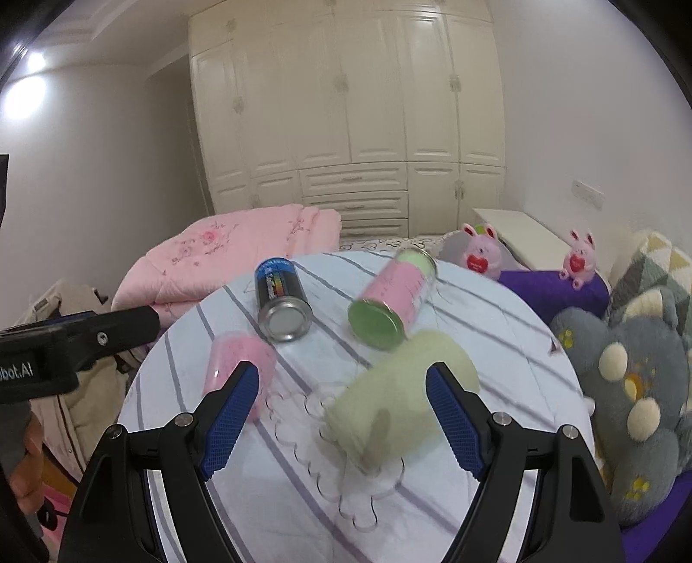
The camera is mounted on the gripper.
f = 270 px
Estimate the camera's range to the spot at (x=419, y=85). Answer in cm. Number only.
133.4
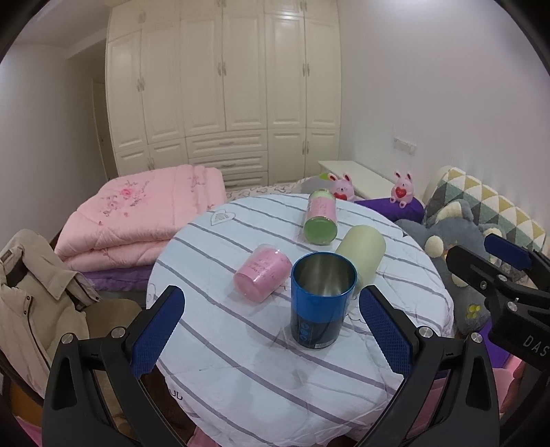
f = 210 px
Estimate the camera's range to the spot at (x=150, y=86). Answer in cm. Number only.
139.2
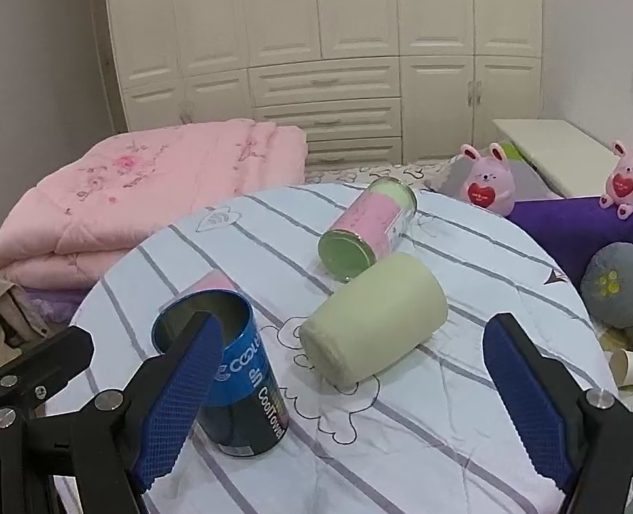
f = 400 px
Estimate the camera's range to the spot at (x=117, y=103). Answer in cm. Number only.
320.8
